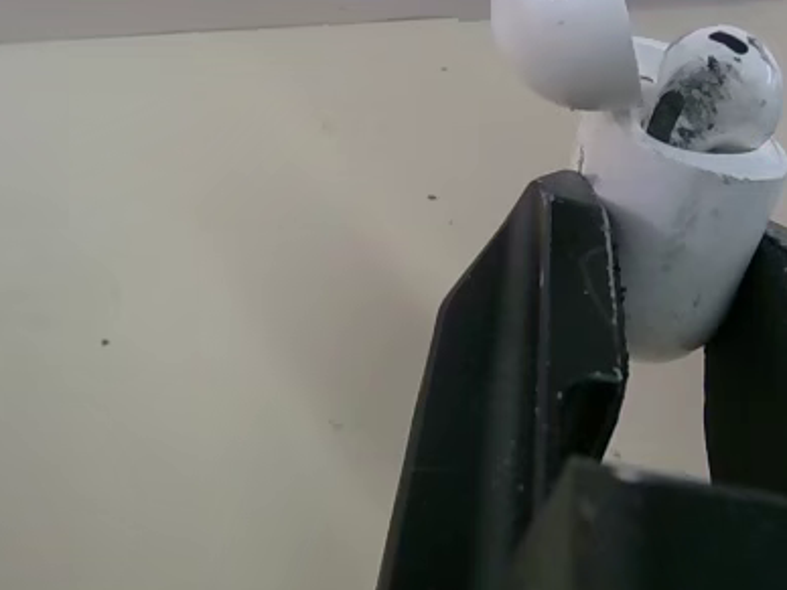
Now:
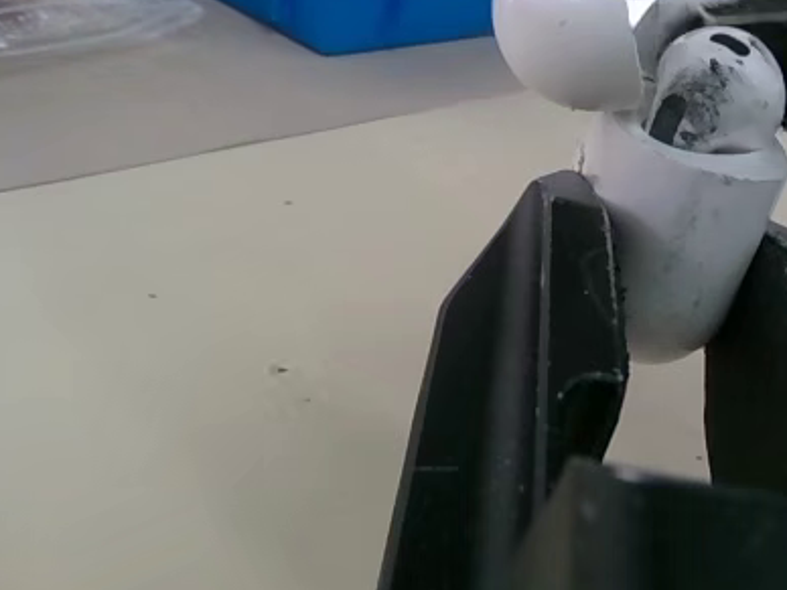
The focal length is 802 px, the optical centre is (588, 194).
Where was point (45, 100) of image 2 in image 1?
out of view
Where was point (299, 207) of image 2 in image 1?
[457, 74]
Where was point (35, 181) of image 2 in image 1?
[235, 27]
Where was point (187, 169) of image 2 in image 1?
[361, 32]
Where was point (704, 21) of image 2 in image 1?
moved
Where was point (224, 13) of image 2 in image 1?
out of view
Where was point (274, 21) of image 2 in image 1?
out of view
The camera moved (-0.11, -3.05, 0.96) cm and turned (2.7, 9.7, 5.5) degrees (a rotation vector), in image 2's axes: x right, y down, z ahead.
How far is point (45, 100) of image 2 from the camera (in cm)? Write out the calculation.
Match in image 1: out of view, so can't triangulate
Depth by eye ≈ 31.8 cm
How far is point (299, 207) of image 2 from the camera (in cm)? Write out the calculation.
Match in image 1: (457, 74)
Lens distortion: small
Corrected for the turn = (457, 74) rotated by (-2.7, -9.7, -5.5) degrees = (304, 128)
Parallax in y = 128 - 207 = -79 px
Pixels from centre = 128 - 194 = -66 px
Depth = (focal length × move down - pixels from centre × move ahead) / parallax = (802 × (-3.05) - (-66) × 0.96) / (-79) = (-2446.1 - (-63.36)) / (-79) = -2382.74 / (-79) = 30.2 cm
